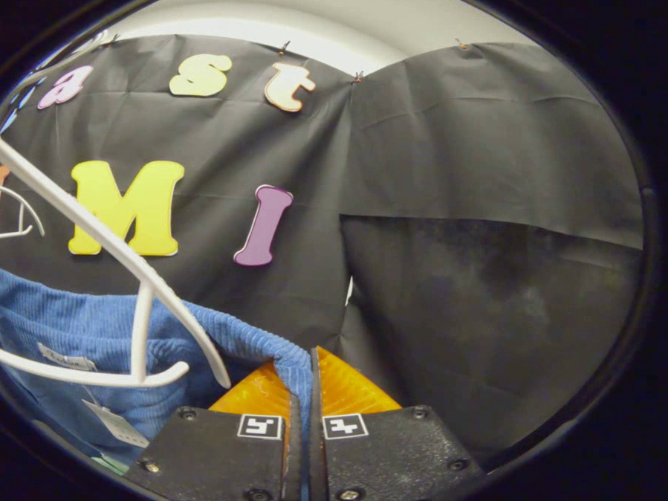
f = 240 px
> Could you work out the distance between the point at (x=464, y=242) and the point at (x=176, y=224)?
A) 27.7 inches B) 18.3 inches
A
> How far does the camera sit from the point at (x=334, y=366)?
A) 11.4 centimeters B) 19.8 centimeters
A
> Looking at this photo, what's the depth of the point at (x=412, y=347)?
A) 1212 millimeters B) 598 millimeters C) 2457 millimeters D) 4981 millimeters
B
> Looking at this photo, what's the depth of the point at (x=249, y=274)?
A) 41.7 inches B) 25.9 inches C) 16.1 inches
B
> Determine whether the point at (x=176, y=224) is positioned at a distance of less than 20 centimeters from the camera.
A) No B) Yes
A
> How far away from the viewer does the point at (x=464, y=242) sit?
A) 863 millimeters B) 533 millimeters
B
